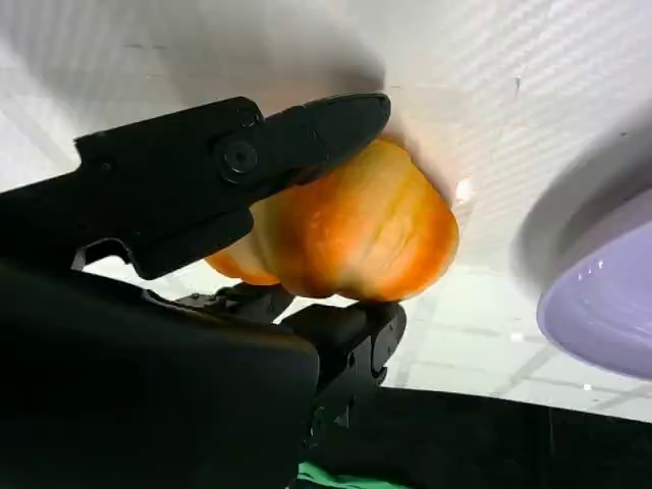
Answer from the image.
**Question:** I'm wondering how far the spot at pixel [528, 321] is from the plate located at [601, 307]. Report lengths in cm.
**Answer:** Close to 5.0 cm.

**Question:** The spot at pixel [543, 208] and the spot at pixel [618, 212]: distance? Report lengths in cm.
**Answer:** About 2.3 cm.

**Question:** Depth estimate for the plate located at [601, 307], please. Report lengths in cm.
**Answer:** 18.0 cm or so.

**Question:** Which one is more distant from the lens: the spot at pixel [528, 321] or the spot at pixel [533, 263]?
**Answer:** The farther one is the spot at pixel [528, 321].

